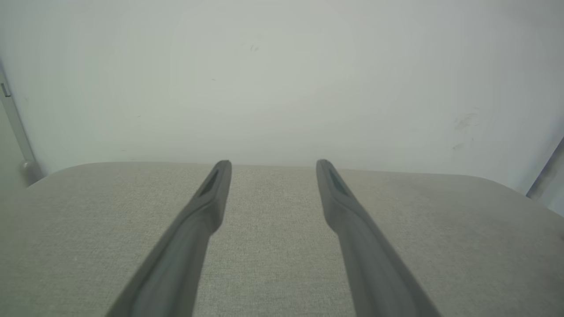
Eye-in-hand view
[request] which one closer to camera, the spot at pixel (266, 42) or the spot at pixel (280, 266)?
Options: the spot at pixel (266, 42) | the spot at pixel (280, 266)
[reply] the spot at pixel (280, 266)
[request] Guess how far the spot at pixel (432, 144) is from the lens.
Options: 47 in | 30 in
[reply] 30 in
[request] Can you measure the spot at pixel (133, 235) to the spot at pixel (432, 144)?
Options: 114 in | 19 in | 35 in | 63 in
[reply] 35 in
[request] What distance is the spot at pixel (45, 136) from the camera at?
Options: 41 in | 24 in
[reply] 24 in
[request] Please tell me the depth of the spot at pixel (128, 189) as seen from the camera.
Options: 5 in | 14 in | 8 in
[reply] 14 in
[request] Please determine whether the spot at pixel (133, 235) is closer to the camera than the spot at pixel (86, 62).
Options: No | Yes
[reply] Yes
